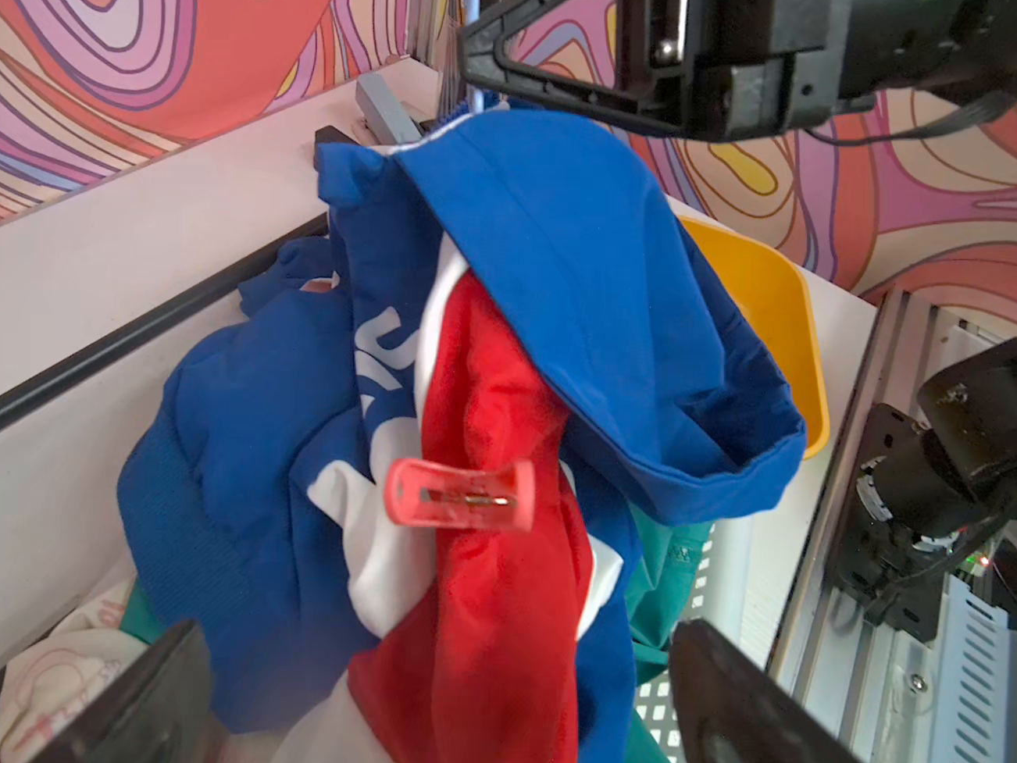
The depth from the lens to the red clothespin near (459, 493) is 13 cm.
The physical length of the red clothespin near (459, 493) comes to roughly 4 cm.
